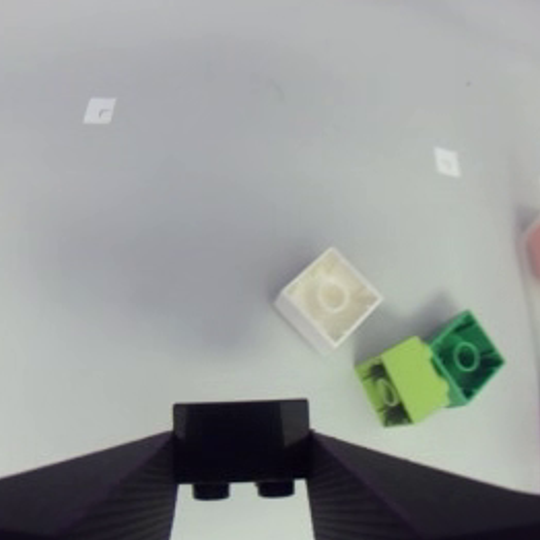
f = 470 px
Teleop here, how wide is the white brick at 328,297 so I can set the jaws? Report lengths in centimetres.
approximately 3.6 centimetres
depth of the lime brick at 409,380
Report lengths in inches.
approximately 6.9 inches
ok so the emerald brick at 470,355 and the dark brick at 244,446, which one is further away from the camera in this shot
the emerald brick
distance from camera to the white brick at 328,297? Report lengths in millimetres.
approximately 191 millimetres
